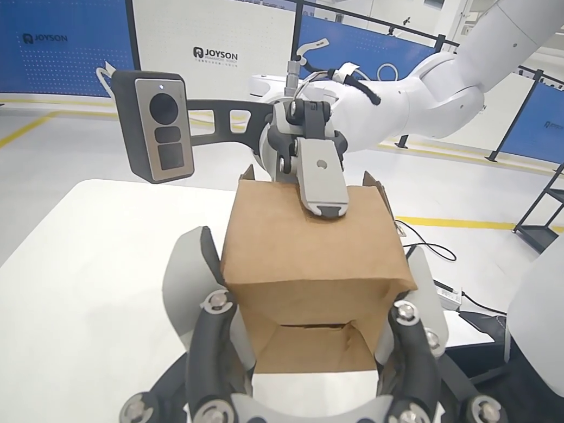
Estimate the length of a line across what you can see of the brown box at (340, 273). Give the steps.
Physical span ≈ 7.2 cm
Edge pixels: (221, 273), (411, 273)
Span in pixels = 411 − 221 = 190 px
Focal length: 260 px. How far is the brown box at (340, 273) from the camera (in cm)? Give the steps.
Depth = focal length × physical span ÷ span in pixels = 260 × 7.2 ÷ 190 = 9.9 cm
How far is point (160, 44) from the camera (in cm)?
216.4
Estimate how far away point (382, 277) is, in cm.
9.8
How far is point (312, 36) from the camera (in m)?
2.326
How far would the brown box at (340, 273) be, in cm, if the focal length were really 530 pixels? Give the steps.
Depth = focal length × physical span ÷ span in pixels = 530 × 7.2 ÷ 190 = 20.1 cm
